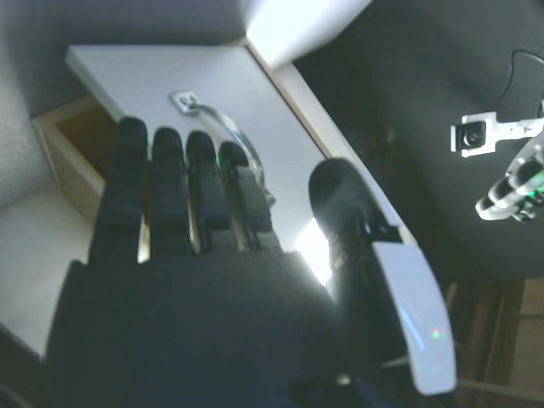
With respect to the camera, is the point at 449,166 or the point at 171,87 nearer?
the point at 171,87

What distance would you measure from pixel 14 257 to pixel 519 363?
2983 mm

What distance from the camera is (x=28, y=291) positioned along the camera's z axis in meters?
0.337

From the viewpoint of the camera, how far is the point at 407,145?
82.1cm

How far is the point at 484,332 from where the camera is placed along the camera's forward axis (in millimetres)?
2305

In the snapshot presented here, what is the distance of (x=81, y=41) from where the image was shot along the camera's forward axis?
20.2 centimetres

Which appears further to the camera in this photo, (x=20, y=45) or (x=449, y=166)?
(x=449, y=166)

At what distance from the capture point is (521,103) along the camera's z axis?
614 millimetres

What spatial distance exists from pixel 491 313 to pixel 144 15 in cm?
316.7

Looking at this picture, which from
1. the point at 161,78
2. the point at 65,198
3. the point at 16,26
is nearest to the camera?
the point at 16,26

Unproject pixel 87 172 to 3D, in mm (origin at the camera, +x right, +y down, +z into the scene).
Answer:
(-176, -45, 251)

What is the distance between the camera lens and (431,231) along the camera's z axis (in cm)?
91.0

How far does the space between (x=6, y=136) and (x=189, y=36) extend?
209 millimetres

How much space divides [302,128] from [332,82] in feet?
1.820

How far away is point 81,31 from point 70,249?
29.7cm

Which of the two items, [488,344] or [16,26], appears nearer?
[16,26]

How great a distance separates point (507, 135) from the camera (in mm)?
325

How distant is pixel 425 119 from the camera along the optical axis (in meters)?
0.755

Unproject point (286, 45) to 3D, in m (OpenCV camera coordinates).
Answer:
(0.025, -0.348, 0.532)

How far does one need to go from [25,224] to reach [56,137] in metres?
0.198

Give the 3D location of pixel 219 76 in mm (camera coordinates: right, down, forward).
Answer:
(-63, -169, 315)

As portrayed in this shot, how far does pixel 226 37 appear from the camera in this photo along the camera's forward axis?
0.357 meters

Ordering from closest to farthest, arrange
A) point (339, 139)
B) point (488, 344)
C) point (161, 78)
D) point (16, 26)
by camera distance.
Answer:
point (16, 26), point (161, 78), point (339, 139), point (488, 344)
